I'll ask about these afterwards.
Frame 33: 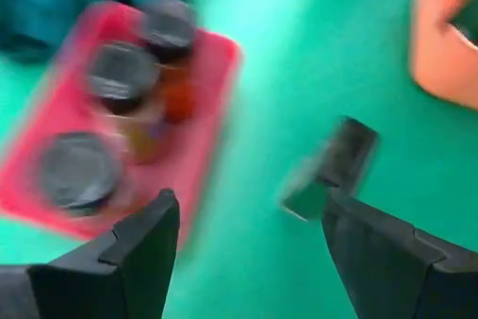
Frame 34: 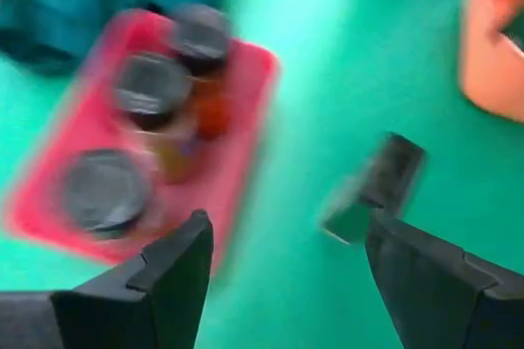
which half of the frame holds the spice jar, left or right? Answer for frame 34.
left
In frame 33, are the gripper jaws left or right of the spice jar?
right
